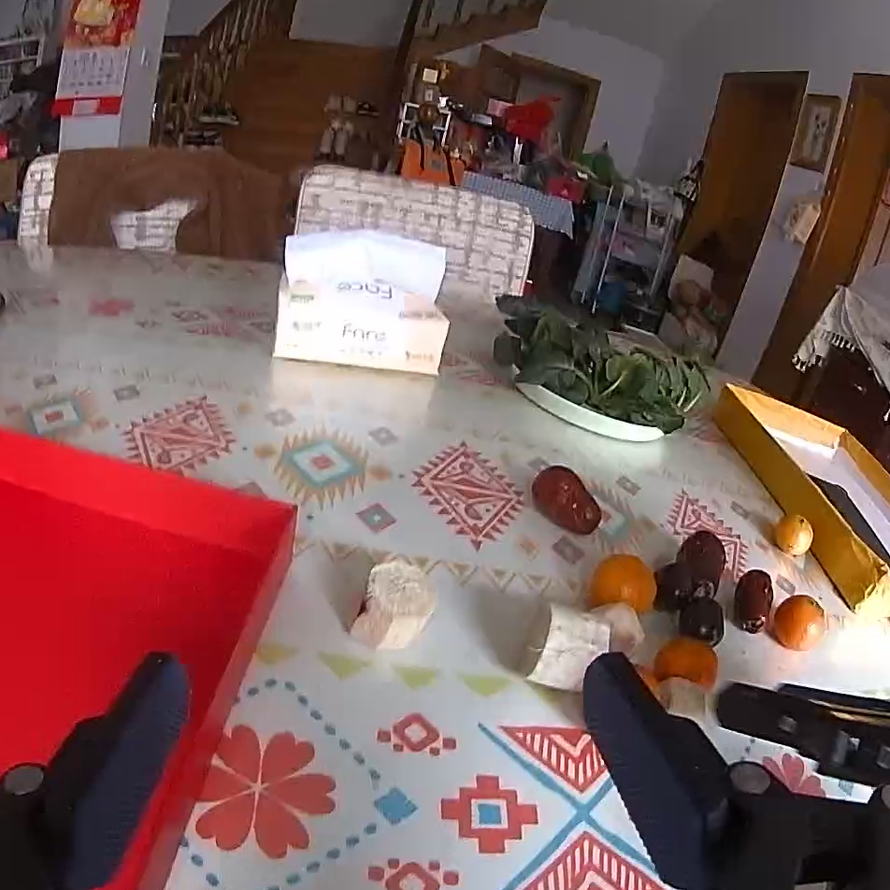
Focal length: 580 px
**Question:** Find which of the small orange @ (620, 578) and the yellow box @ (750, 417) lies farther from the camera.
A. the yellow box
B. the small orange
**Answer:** A.

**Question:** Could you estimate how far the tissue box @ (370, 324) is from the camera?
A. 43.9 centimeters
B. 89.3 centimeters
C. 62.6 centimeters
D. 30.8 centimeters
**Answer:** A.

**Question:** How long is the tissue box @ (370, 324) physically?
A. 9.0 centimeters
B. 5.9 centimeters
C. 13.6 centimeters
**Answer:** C.

